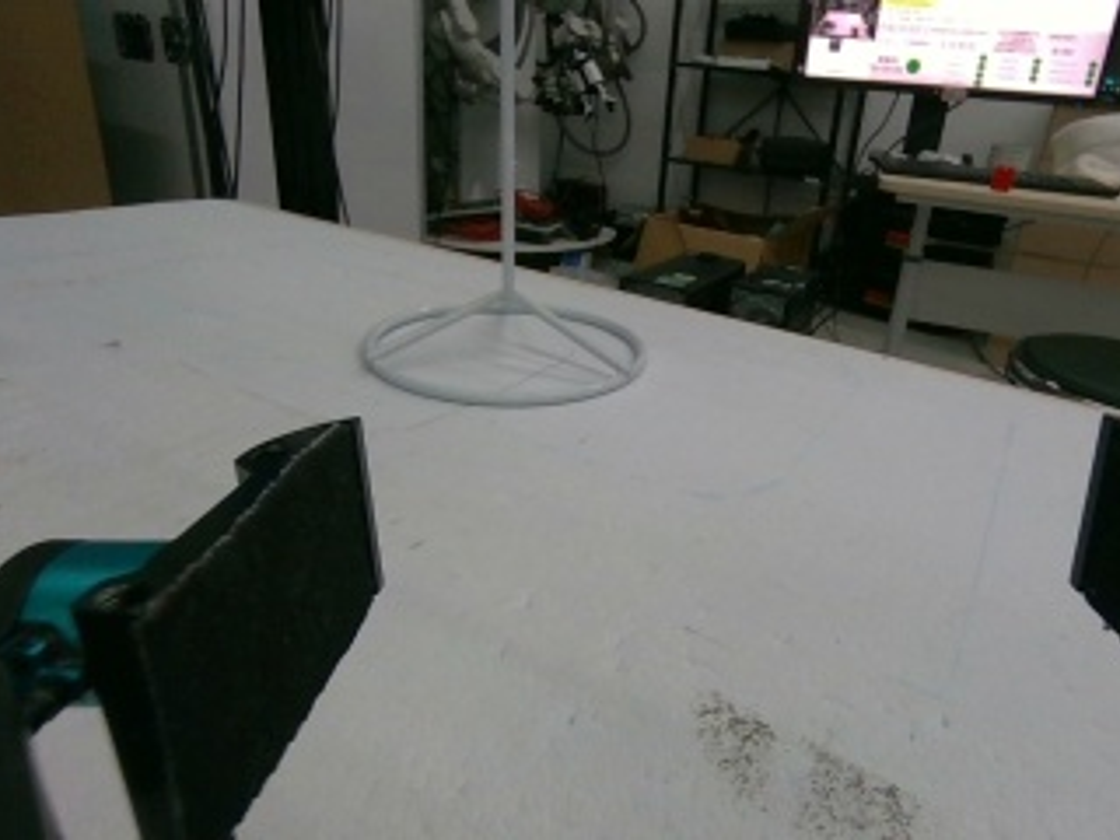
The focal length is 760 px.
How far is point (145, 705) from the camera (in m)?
0.053
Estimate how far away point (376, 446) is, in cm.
27.8
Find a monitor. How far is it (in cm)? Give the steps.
Pixel: (960, 40)
Endpoints: (820, 78), (1100, 78)
Span in pixels = 1100 − 820 = 280 px
Real span ≈ 53.3 cm
Depth = focal length × real span / span in pixels = 760 × 53.3 / 280 = 144.7 cm
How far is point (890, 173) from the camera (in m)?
1.417
